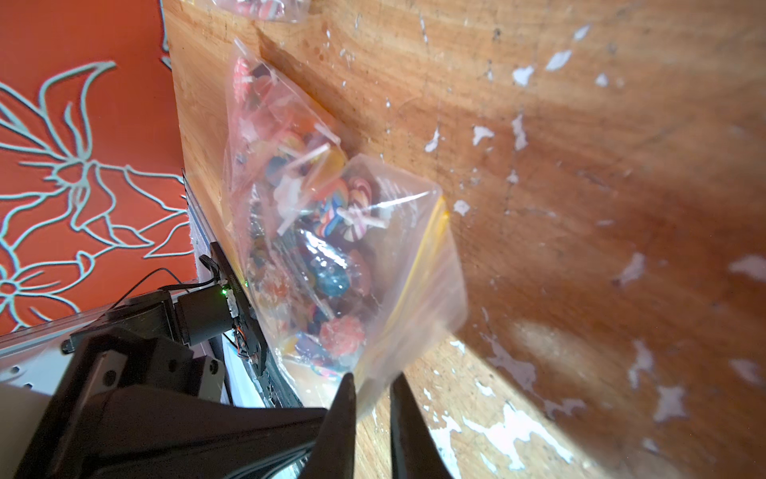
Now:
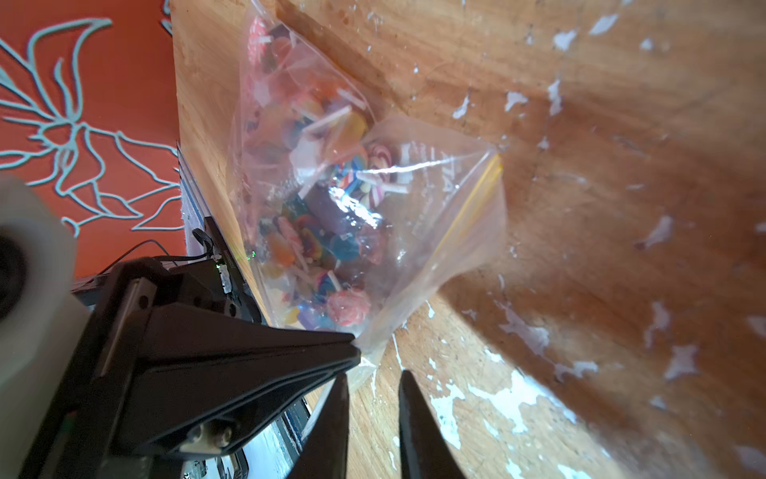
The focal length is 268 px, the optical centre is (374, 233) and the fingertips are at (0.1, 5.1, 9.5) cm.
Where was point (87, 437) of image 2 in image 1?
out of view
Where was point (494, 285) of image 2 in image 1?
[478, 317]
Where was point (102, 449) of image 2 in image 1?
out of view
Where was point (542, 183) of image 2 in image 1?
[515, 216]
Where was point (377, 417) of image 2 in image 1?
[380, 445]
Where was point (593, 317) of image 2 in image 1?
[577, 354]
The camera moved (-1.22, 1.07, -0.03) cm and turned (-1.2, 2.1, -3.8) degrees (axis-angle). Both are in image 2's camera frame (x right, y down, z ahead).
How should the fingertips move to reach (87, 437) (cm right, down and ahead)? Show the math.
In image 1: out of view, so can't triangulate
Estimated depth ≈ 8.3 cm
Right of the camera ≈ -8.9 cm
Down from the camera ≈ 5.9 cm
From the fingertips = (right, down, depth) - fingertips = (-8.9, 5.9, 8.3) - (0.1, 5.1, 9.5) = (-9.0, 0.8, -1.2) cm
Between the fingers? no
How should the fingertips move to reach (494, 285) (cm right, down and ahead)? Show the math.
In image 1: (478, 317)
Lens distortion: small
With the camera's turn undone = (478, 317) rotated by (1.2, -2.1, 3.8) degrees = (461, 316)
Parallax in x = 461 - 494 = -33 px
Pixels from centre = 461 - 374 = 87 px
Depth = (focal length · move right - pixels from centre · move ahead) / parallax = (268 · (-1.22) - 87 · (-0.03)) / (-33) = (-326.96 - (-2.61)) / (-33) = -324.35 / (-33) = 9.8 cm
Right of the camera = (x - centre x) · depth / focal length = (494 - 374) · 9.8 / 268 = 4.4 cm
Down from the camera = (y - centre y) · depth / focal length = (285 - 233) · 9.8 / 268 = 1.9 cm
From the fingertips = (right, down, depth) - fingertips = (4.4, 1.9, 9.8) - (0.1, 5.1, 9.5) = (4.3, -3.2, 0.3) cm
Between the fingers? no
